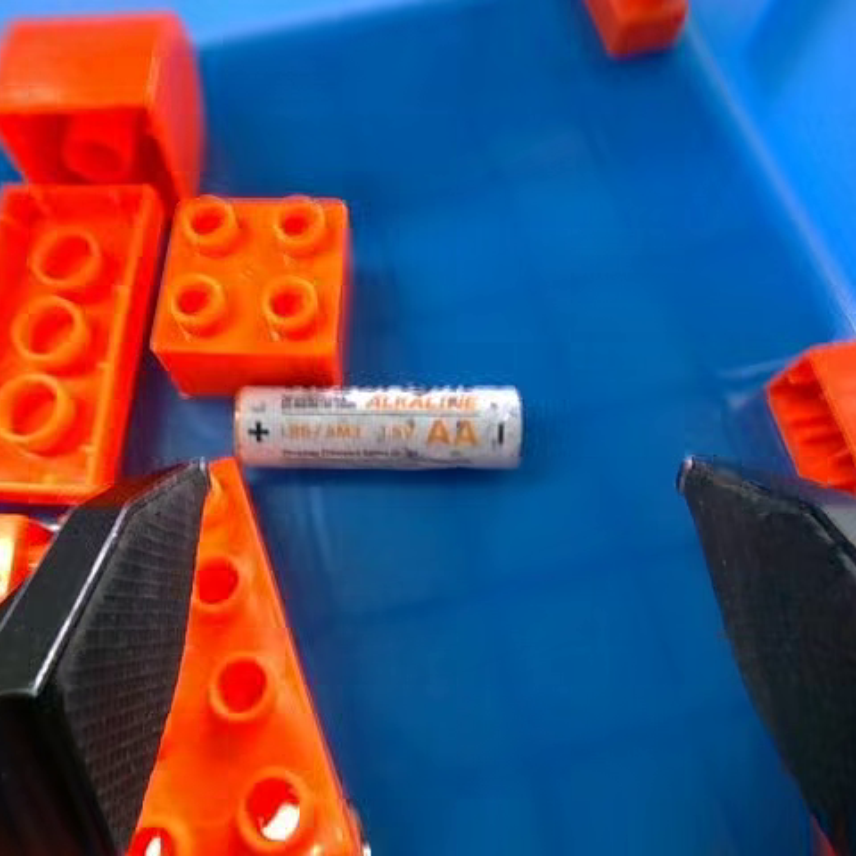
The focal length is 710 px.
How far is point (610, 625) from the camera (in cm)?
11.5
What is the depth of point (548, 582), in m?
0.118
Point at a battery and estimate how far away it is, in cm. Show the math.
Position in the image: (378, 428)
Endpoints: (234, 428), (521, 428)
Apparent size = 521 - 234 = 287 px
Physical size ~ 4.9 cm
Distance = focal length * physical size / apparent size = 710 * 4.9 / 287 = 12.1 cm
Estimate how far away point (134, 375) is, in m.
0.136
